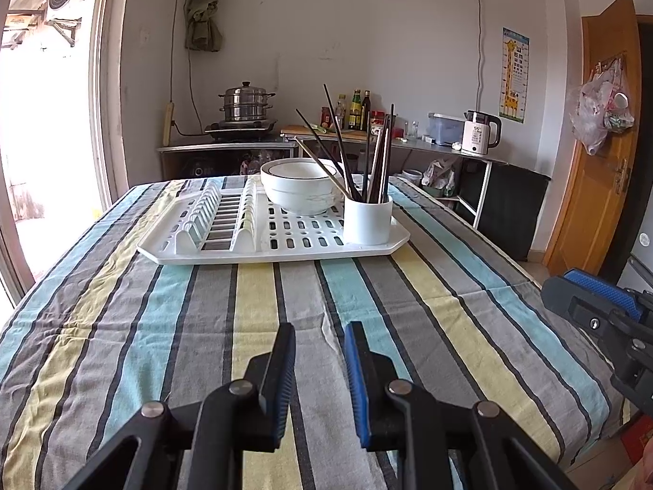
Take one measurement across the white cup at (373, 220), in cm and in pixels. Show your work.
Real size ≈ 6.4 cm
Edge pixels: (344, 220), (390, 220)
Size in pixels = 390 - 344 = 46 px
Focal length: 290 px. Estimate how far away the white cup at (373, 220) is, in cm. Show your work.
Distance = focal length * real size / size in pixels = 290 * 6.4 / 46 = 40.3 cm
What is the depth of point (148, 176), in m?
1.253
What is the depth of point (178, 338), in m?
0.245
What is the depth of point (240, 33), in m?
1.391
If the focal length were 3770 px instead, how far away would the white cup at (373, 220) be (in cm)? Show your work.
Distance = focal length * real size / size in pixels = 3770 * 6.4 / 46 = 524.5 cm
